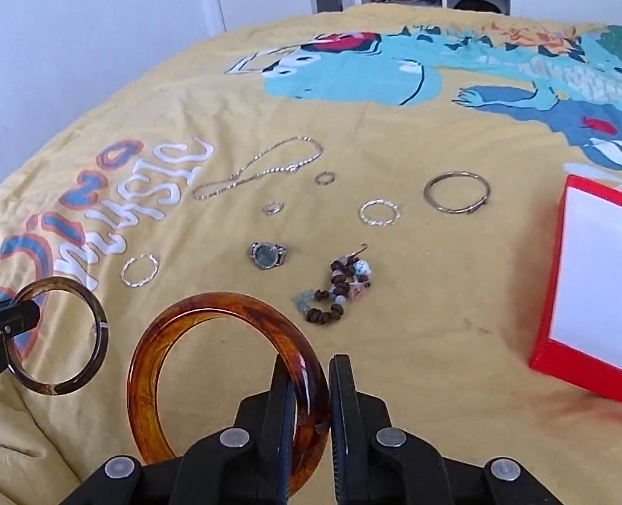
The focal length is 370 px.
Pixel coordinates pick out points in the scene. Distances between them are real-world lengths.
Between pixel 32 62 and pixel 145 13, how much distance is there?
2.543ft

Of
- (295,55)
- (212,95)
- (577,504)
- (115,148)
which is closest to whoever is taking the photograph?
(577,504)

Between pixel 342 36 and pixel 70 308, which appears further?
pixel 342 36

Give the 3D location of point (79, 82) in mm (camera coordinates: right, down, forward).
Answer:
(-1078, -810, 1363)

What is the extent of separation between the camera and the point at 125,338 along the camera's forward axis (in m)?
0.28

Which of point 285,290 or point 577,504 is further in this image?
point 285,290

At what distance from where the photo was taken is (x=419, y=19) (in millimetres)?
894

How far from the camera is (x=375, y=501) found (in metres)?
0.06

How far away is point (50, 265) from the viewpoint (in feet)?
1.17

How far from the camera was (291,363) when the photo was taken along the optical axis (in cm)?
11.0

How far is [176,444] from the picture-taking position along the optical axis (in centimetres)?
21.3

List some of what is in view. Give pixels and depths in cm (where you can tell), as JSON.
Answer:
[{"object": "yellow bedspread", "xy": [444, 392], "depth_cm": 21.8}, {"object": "bead bracelet", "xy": [340, 291]}, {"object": "watch", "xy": [269, 254], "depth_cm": 33.1}, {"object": "amber bangle", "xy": [159, 342]}, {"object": "silver chain", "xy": [262, 170]}]

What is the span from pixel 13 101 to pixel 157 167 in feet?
4.20

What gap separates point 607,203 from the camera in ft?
0.93

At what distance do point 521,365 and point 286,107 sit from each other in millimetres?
481

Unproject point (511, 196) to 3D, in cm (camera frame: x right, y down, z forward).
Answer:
(20.6, -5.9, 34.1)

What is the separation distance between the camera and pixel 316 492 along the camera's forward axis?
18.4 centimetres

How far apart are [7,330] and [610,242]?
1.545 ft
